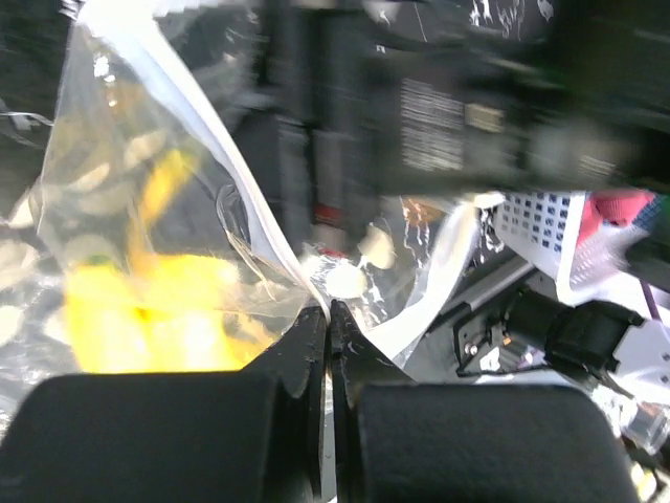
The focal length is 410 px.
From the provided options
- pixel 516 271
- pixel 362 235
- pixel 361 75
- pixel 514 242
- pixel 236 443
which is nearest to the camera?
pixel 236 443

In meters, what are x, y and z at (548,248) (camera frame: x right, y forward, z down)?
(0.189, 0.363, -0.006)

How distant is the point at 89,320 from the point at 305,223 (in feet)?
0.466

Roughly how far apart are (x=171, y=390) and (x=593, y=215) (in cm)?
48.5

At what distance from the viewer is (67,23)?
0.677ft

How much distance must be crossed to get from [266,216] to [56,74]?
0.154m

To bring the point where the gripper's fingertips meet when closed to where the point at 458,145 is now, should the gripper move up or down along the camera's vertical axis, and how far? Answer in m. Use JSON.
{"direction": "up", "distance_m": 0.056}

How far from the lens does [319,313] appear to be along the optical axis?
13.2 centimetres

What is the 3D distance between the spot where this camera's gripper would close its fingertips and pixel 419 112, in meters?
0.074

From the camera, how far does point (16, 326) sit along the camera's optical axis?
23.2 cm

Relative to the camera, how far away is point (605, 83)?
4.36 inches

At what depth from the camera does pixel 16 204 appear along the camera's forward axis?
216mm

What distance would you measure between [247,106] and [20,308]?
7.52 inches

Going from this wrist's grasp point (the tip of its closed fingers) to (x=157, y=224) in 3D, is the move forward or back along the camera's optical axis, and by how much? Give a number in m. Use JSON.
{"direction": "forward", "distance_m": 0.092}

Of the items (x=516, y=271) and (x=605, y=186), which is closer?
(x=605, y=186)

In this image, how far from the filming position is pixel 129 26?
208 millimetres

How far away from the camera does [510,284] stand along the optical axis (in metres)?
0.475

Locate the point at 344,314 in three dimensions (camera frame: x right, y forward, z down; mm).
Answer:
(3, 132, 19)

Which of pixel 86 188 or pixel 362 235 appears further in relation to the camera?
pixel 86 188

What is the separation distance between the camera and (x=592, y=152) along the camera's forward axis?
128 millimetres

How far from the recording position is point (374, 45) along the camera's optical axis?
12.8cm

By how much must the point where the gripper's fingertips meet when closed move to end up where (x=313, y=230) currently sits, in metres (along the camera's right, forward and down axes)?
(-0.007, 0.005, -0.029)

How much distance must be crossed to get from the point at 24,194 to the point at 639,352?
478mm

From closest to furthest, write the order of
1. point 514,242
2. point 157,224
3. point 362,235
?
point 362,235
point 157,224
point 514,242

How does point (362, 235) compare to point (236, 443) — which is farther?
point (362, 235)

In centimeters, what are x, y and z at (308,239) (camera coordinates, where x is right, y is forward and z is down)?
(-1.1, 15.5, -0.6)

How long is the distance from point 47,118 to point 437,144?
0.670ft
